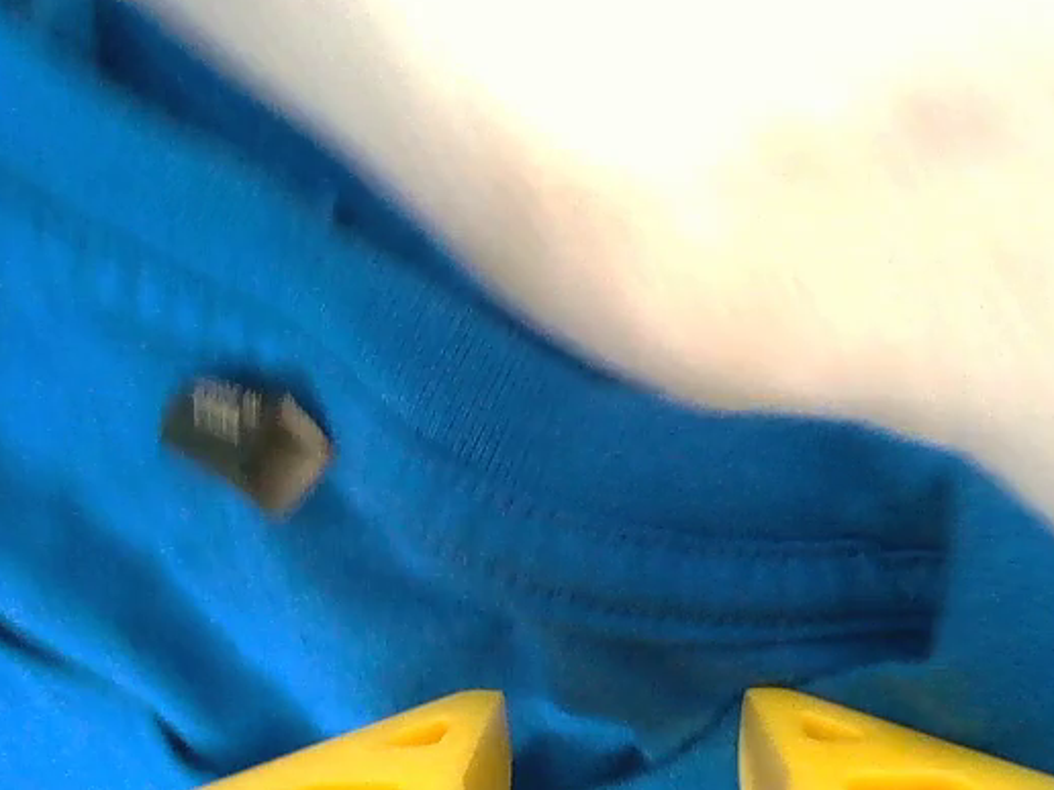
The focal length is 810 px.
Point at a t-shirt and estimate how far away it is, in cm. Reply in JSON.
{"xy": [579, 529], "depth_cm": 9.3}
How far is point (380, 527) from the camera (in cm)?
10.3
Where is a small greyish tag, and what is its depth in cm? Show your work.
Location: (246, 443)
Endpoints: (184, 386), (319, 481)
Size in pixels = √((319 − 184)² + (481 − 386)²) = 165 px
Physical size ≈ 2.3 cm
Depth = focal length × physical size ÷ size in pixels = 810 × 2.3 ÷ 165 = 11.3 cm
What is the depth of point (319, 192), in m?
0.102
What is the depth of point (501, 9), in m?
0.092
